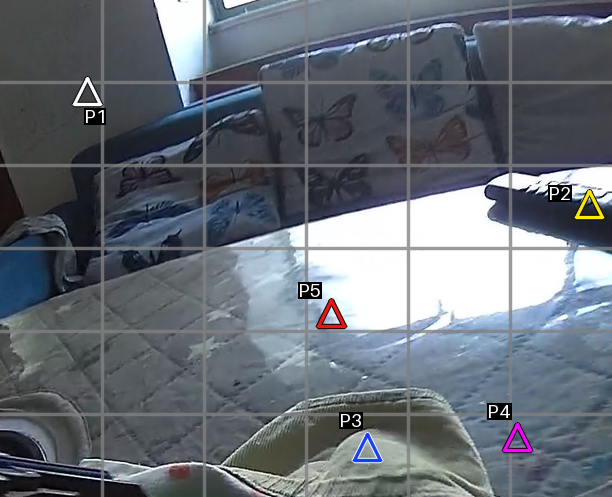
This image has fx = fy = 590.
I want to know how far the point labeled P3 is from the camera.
about 8.0 inches
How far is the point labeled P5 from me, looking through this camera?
about 14.0 inches
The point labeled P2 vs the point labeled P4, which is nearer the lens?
the point labeled P4
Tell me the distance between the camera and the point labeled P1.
about 78.6 inches
